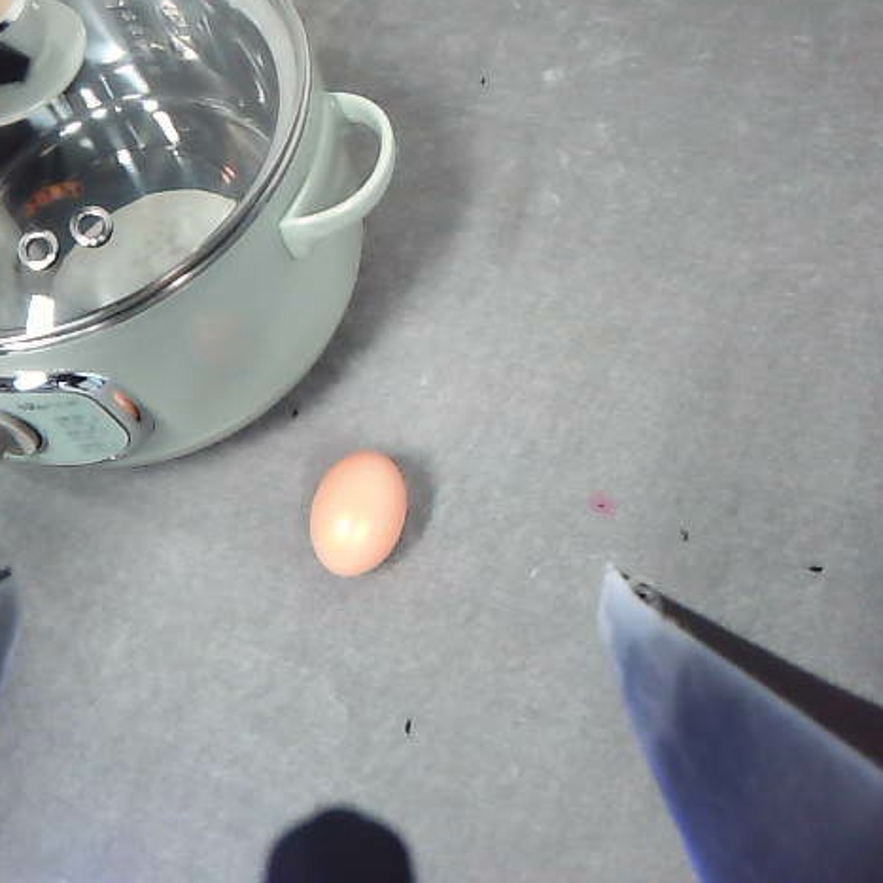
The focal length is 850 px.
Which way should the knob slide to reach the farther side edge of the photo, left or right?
right
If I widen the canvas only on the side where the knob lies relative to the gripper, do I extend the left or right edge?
left
